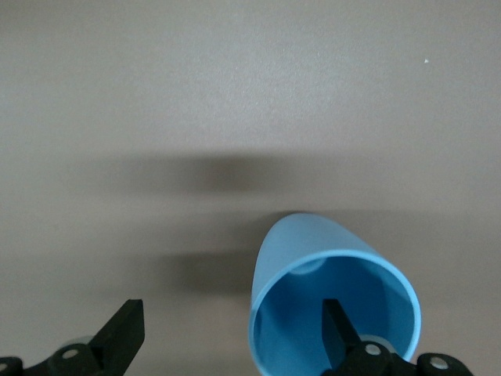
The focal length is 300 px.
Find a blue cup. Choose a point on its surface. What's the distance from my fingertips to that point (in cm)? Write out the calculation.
Where the fingertips would meet: at (233, 306), depth ≈ 16.4 cm
Blue cup: at (376, 297), depth ≈ 18.5 cm
Forward = object depth - fingertip depth = 18.5 - 16.4 = 2.1 cm
Right of the fingertips ≈ 8.6 cm
Down from the fingertips ≈ 0.3 cm
Distance = √(forward² + right² + down²) = √(2.1² + 8.6² + 0.3²) = 8.9 cm
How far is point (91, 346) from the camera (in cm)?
11.2
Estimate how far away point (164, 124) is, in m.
0.221
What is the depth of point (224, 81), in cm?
21.5
